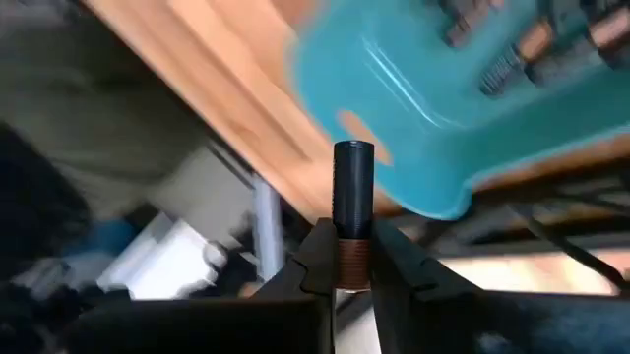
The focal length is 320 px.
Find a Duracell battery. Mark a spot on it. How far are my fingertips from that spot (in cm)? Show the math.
Where the fingertips would meet: pixel (351, 231), depth: about 10.9 cm
Duracell battery: pixel (526, 50), depth: about 18.6 cm
Ahead = object depth - fingertip depth = 18.6 - 10.9 = 7.7 cm
Right of the fingertips: about 11.0 cm
Down from the fingertips: about -9.3 cm
Total distance = sqrt(ahead^2 + right^2 + down^2) = sqrt(7.7^2 + 11.0^2 + (-9.3)^2) = 16.3 cm
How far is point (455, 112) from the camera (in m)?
0.232
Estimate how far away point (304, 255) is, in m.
0.076
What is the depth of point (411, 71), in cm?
22.5
